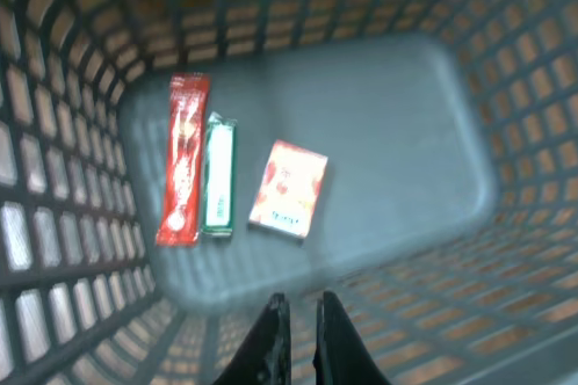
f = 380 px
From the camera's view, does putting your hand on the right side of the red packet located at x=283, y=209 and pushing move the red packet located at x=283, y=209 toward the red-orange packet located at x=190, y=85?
yes
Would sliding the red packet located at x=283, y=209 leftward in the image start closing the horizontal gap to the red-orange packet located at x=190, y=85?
yes
